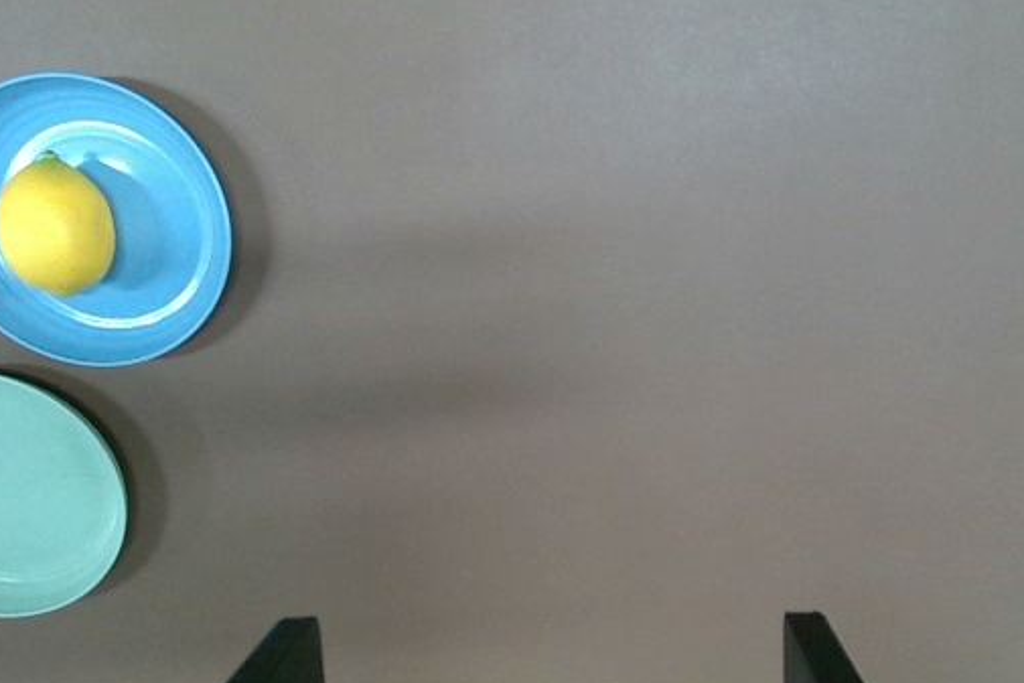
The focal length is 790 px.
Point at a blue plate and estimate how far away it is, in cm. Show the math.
Position in the image: (163, 286)
Opposite edges: (92, 78), (92, 363)
Span in pixels = 363 - 78 = 285 px
Actual span ≈ 19.5 cm
Distance from the camera = focal length · actual span / span in pixels = 790 · 19.5 / 285 = 54.1 cm
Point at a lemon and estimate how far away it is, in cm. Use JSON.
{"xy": [55, 225], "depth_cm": 48.9}
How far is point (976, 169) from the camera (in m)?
0.553
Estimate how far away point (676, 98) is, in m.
0.536
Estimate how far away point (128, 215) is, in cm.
53.8
